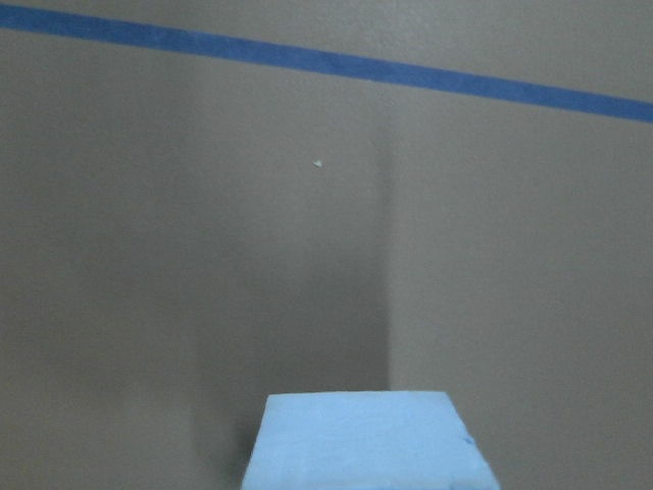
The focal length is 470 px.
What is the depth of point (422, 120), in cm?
21.3
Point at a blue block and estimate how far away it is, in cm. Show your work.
Pixel: (339, 439)
Edge pixels: (256, 440), (472, 440)
Size in pixels = 472 - 256 = 216 px
True size ≈ 6.2 cm
Depth = focal length × true size / size in pixels = 470 × 6.2 / 216 = 13.5 cm
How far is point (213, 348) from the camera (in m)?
0.20
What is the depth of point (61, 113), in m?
0.19
